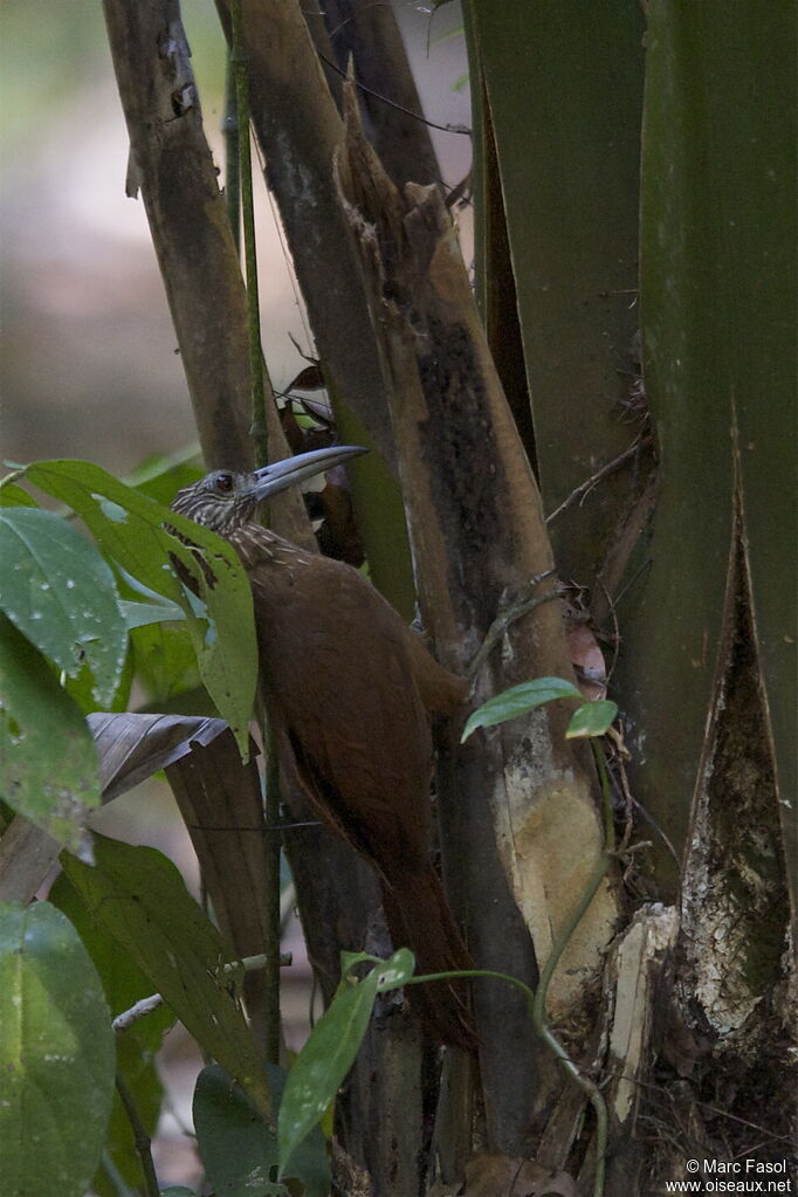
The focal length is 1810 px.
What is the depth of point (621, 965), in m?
0.782
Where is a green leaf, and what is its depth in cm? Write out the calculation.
Location: (151, 566)
Endpoints: (76, 461), (256, 679)
Span in the image = √((256 − 76)² + (679 − 461)²) = 283 px
Physical span ≈ 11.0 cm
Distance = focal length × physical span ÷ span in the image = 1810 × 11.0 ÷ 283 = 70.4 cm
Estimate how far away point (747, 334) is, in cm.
75.5
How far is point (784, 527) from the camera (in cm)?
75.7
